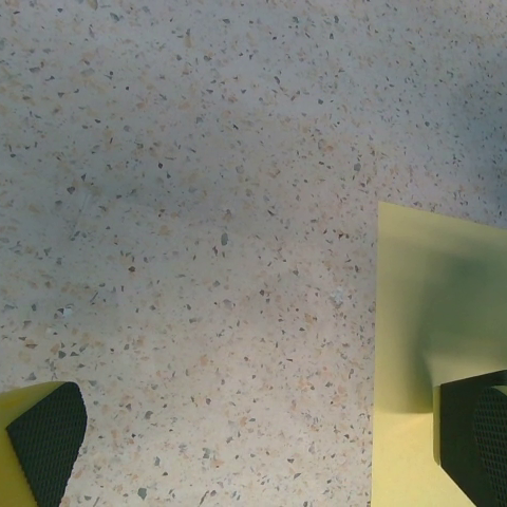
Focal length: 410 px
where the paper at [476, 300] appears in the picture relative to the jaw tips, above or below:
above
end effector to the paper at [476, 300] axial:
14 centimetres
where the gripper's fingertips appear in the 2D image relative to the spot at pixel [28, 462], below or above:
above
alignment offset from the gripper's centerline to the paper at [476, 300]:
12 centimetres to the right, 6 centimetres down
